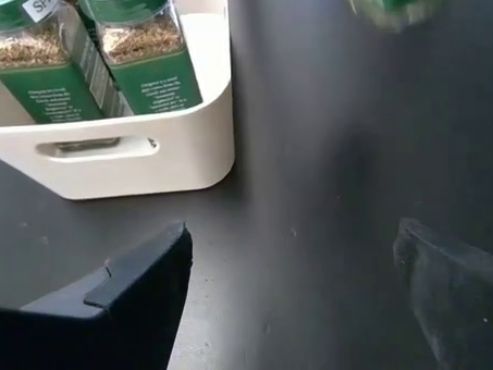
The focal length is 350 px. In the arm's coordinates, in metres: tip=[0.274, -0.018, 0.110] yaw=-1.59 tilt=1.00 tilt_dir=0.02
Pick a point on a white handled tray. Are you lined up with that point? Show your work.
White handled tray: at (183, 162)
Spot straight below the gripper: (292, 325)
Offset right in the image ≈ -0.055 m
Offset up in the image ≈ 0.074 m
Image right, in the arm's axes = (cos(yaw), sin(yaw)) = (cos(-1.59), sin(-1.59)) = (-0.019, -1.000)
Image up, in the arm's axes = (-sin(yaw), cos(yaw)) = (1.000, -0.019)
Move = offset right · image right + offset up · image up = -0.055 · (-0.019, -1.000) + 0.074 · (1.000, -0.019) = (0.075, 0.054) m
Target = tip + move = (0.274, -0.018) + (0.075, 0.054) = (0.349, 0.036) m
Length of the move = √(0.075² + 0.054²) = 0.092 m
Lined up (within 0.02 m)? 0.092 ≥ 0.02, so no
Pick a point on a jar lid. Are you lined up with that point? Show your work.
Jar lid: at (1, 4)
Spot straight below the gripper: (292, 325)
Offset right in the image ≈ -0.120 m
Offset up in the image ≈ 0.101 m
Image right, in the arm's axes = (cos(yaw), sin(yaw)) = (cos(-1.59), sin(-1.59)) = (-0.019, -1.000)
Image up, in the arm's axes = (-sin(yaw), cos(yaw)) = (1.000, -0.019)
Move = offset right · image right + offset up · image up = -0.120 · (-0.019, -1.000) + 0.101 · (1.000, -0.019) = (0.103, 0.118) m
Target = tip + move = (0.274, -0.018) + (0.103, 0.118) = (0.377, 0.100) m
Length of the move = √(0.103² + 0.118²) = 0.157 m
Lined up (within 0.02 m)? 0.157 ≥ 0.02, so no
